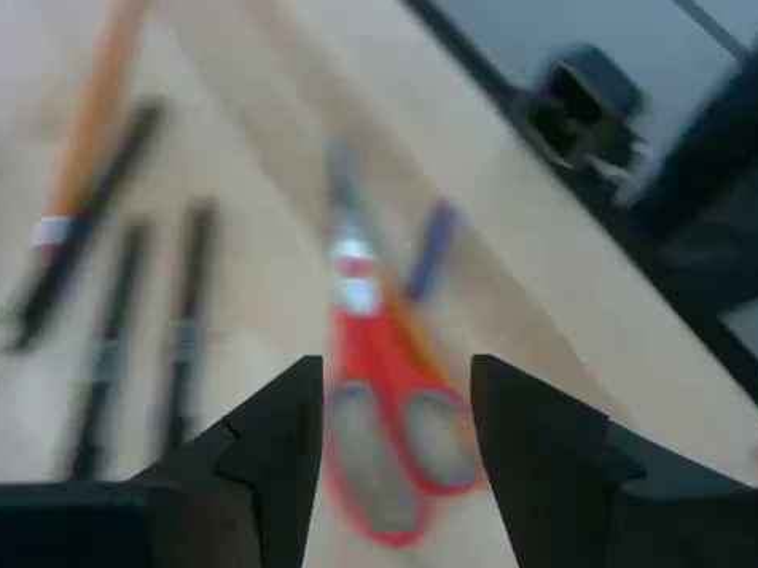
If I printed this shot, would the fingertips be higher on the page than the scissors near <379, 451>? Yes.
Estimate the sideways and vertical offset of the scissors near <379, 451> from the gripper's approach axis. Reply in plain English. Move the gripper 0.002 metres right and 0.085 metres down.
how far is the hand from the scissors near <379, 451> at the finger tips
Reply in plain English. 0.122 metres.
